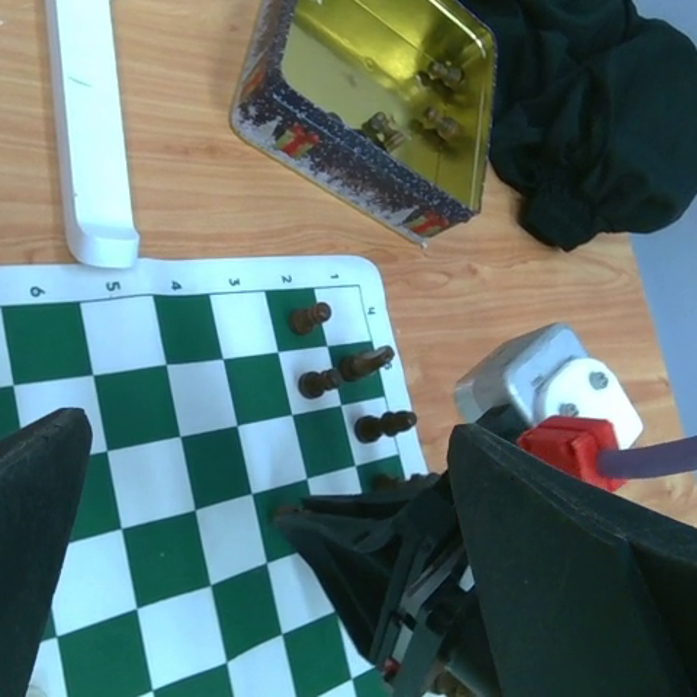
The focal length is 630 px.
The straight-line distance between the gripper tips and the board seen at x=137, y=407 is 175 millimetres.
